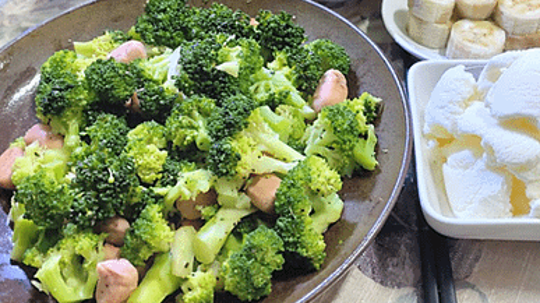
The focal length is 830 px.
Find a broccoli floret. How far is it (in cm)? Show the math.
Position in the image: (307, 211)
Edge pixels: (299, 265), (314, 157)
Apparent span = √((314 - 299)² + (265 - 157)²) = 109 px
Physical span ≈ 5.0 cm
Distance = focal length · physical span / apparent span = 830 · 5.0 / 109 = 38.1 cm
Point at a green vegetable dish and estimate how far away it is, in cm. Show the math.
Position in the image: (186, 159)
Edge pixels: (13, 235), (367, 92)
Apparent span = √((367 - 13)² + (235 - 92)²) = 382 px
Physical span ≈ 18.2 cm
Distance = focal length · physical span / apparent span = 830 · 18.2 / 382 = 39.5 cm
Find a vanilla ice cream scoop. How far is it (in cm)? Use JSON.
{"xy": [523, 141], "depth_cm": 37.9}
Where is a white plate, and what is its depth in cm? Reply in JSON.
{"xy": [536, 228], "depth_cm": 37.9}
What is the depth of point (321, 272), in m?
0.363
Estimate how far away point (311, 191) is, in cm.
38.7
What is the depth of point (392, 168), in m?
0.399
